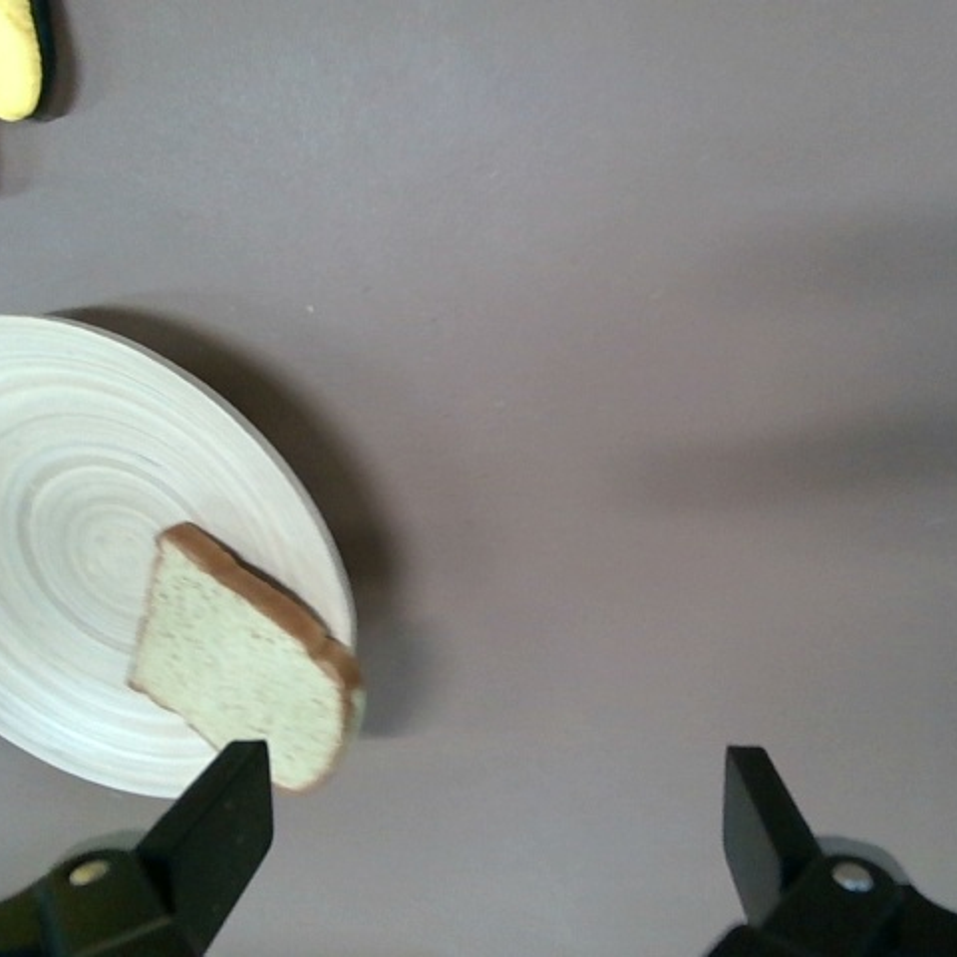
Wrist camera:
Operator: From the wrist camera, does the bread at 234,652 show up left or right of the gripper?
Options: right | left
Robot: left
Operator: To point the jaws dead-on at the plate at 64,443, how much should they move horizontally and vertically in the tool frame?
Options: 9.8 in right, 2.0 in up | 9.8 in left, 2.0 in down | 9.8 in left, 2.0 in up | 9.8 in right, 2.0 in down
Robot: 9.8 in left, 2.0 in up
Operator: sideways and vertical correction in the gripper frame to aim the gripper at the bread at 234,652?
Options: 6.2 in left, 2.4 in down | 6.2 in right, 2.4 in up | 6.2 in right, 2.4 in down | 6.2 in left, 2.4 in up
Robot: 6.2 in left, 2.4 in down
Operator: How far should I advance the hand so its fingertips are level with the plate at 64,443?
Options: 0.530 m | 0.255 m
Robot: 0.255 m
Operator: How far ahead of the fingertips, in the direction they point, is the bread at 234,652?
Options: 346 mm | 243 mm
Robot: 243 mm
